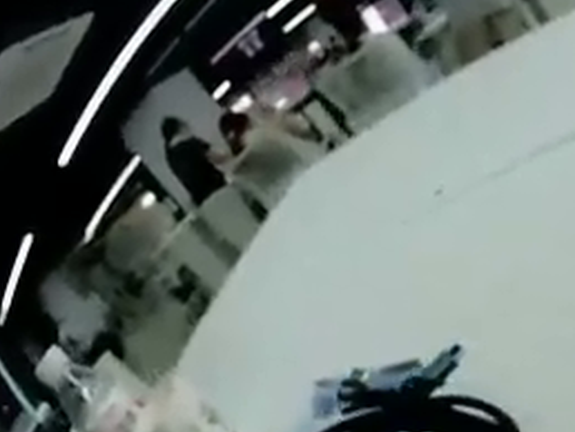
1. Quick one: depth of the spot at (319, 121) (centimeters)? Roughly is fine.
Roughly 327 centimeters
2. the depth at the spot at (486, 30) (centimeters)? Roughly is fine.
Roughly 250 centimeters
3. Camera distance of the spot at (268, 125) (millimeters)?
Roughly 2847 millimeters
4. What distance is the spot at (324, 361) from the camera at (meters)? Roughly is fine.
Roughly 0.37 meters
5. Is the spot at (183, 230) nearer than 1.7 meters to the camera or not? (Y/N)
N
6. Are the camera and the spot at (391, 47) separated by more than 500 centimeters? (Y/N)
N
